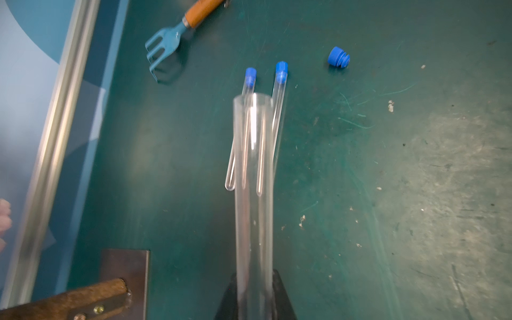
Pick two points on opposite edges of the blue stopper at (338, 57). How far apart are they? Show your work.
Physical size ≈ 2.2 cm
Opposite edges: (330, 53), (348, 62)
Apparent size = sqrt((348 - 330)^2 + (62 - 53)^2) = 20 px
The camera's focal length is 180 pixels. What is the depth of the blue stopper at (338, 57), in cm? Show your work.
Distance = focal length * physical size / apparent size = 180 * 2.2 / 20 = 19.8 cm
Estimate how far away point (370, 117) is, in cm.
18.4
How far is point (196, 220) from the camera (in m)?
0.261
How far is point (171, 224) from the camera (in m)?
0.281
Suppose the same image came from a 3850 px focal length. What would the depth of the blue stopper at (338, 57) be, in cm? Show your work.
Distance = focal length * physical size / apparent size = 3850 * 2.2 / 20 = 423.5 cm
